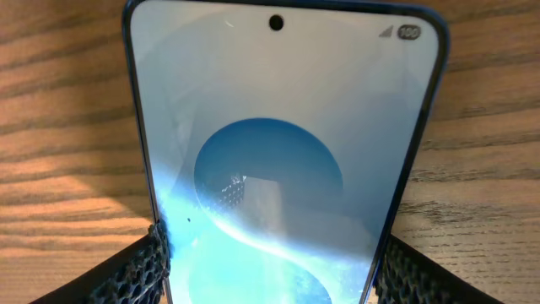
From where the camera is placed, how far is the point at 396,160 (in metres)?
0.074

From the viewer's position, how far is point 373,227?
0.277 ft

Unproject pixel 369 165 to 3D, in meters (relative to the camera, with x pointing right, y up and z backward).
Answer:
(0.027, -0.003, -0.075)

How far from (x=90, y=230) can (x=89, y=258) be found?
0.060 feet

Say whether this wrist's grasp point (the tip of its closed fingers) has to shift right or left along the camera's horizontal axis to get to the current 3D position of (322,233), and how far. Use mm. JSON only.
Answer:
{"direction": "right", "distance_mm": 17}

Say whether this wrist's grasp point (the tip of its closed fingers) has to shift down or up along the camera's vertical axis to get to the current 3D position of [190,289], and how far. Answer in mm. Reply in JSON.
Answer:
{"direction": "down", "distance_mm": 18}

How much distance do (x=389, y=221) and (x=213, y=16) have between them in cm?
7.5

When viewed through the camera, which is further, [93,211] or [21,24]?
[93,211]

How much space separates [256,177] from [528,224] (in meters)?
0.086

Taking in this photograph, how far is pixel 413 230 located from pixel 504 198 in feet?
0.091

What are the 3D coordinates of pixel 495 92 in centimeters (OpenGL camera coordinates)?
(5.7, 1.5, -7.0)

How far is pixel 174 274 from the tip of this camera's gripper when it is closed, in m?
0.038

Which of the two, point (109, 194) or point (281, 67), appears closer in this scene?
point (281, 67)

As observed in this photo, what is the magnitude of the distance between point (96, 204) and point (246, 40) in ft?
0.287

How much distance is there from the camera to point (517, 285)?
0.096 meters

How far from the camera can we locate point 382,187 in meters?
0.078

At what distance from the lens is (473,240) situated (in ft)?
0.295

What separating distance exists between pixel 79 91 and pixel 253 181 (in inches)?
2.43

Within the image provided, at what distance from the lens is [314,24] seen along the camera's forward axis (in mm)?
62

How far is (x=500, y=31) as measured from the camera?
0.064 meters

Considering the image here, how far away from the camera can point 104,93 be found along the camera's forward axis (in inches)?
3.32

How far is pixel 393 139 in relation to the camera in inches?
2.82

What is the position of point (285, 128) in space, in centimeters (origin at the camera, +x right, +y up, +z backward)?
(0.3, 0.6, -7.3)

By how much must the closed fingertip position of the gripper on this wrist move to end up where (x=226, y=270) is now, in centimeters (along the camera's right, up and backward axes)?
(-1.5, -0.8, -0.1)

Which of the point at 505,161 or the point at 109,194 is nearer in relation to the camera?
the point at 505,161
